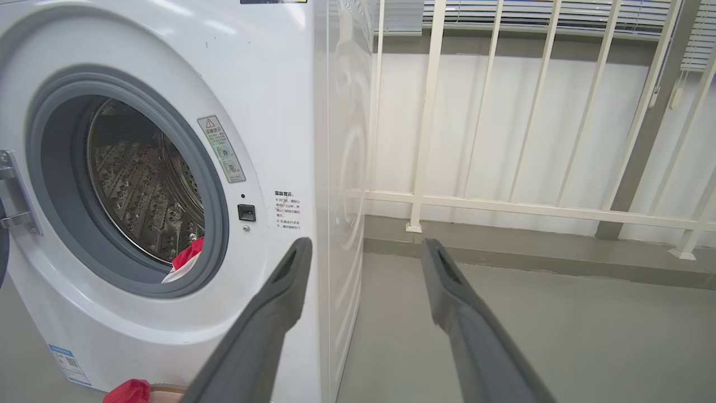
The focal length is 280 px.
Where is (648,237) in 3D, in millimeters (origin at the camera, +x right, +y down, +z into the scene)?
(1454, 63, 1293)

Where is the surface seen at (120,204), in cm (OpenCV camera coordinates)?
(-56.8, -4.9, 64.8)

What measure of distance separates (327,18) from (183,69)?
0.564ft

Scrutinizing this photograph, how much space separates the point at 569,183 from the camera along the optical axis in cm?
114.7

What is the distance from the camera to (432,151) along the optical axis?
52.44 inches

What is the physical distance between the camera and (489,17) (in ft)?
3.401

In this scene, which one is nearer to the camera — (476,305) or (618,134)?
(476,305)

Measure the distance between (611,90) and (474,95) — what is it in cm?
59.4

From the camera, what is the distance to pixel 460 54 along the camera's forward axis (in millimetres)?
1172

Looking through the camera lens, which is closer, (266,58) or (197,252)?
(266,58)

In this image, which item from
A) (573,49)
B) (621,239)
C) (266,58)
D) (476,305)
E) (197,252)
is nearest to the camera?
(476,305)

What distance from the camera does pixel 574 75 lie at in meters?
1.124

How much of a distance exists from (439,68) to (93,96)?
4.004ft

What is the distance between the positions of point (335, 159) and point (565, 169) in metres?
1.346

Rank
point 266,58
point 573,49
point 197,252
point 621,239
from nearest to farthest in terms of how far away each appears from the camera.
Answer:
1. point 266,58
2. point 197,252
3. point 573,49
4. point 621,239

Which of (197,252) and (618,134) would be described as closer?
(197,252)

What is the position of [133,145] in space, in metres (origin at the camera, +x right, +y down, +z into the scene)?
(-0.557, -0.198, 0.673)

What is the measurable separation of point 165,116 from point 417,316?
83.0cm

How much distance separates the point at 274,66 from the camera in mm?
276

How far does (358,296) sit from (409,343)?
0.199 metres

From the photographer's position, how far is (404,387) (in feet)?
2.158

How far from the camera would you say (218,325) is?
17.59 inches

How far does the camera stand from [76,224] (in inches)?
18.08
